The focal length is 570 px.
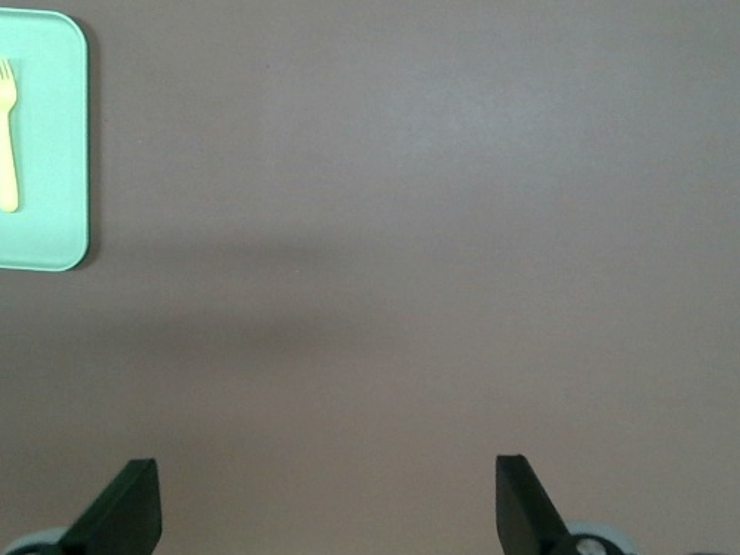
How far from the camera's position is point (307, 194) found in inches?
23.66

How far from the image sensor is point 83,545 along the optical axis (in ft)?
0.375

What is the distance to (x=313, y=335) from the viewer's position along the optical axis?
0.631 metres

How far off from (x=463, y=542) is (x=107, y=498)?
634mm

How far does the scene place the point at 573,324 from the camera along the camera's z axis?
0.628m

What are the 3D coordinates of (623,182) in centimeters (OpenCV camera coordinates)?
(26.6, -10.0, 59.7)

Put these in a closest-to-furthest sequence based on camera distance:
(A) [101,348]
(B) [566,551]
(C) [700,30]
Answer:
(B) [566,551]
(C) [700,30]
(A) [101,348]

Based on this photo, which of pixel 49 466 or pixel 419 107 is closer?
pixel 419 107

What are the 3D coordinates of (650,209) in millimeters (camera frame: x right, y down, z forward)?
(297, -72, 603)

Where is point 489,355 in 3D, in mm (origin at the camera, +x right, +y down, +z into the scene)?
(131, 86, 635)

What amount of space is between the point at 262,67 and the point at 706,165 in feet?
1.549

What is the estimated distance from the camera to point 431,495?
2.193ft

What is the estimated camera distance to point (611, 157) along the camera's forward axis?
0.592 metres

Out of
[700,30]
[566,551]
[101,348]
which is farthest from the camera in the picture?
[101,348]

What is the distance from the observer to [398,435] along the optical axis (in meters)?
0.654

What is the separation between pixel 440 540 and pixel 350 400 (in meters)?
0.204

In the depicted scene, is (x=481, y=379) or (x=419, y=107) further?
(x=481, y=379)

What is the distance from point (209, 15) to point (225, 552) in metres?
0.602

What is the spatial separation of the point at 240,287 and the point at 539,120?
36.1cm

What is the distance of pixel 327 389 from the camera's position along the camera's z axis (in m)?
0.644

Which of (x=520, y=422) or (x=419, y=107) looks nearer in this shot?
(x=419, y=107)

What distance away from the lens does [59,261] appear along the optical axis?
0.615m

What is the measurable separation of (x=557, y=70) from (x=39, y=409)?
676mm
